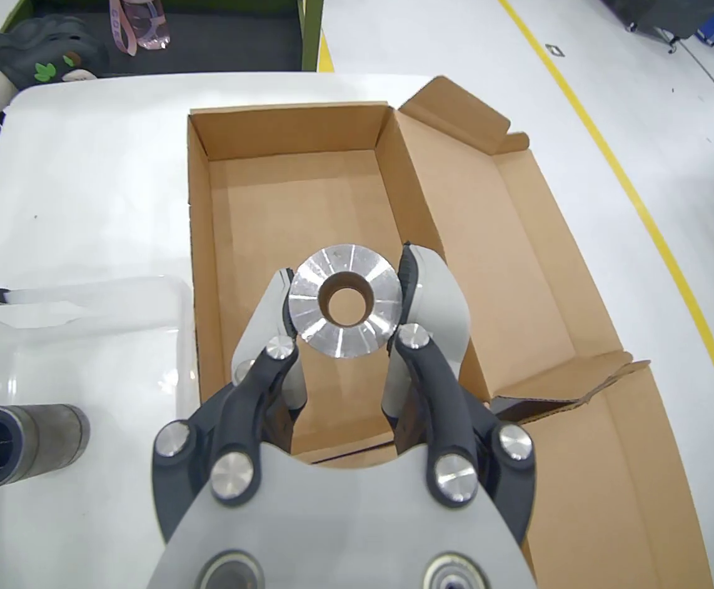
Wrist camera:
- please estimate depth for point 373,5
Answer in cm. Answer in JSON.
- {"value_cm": 146.2}
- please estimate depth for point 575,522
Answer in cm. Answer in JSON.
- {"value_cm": 24.5}
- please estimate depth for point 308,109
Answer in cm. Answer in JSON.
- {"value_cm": 29.7}
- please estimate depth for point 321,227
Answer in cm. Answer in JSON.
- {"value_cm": 33.1}
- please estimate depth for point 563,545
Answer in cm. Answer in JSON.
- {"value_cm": 23.0}
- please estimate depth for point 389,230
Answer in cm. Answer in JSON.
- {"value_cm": 34.4}
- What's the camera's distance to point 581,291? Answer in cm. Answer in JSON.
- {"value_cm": 38.1}
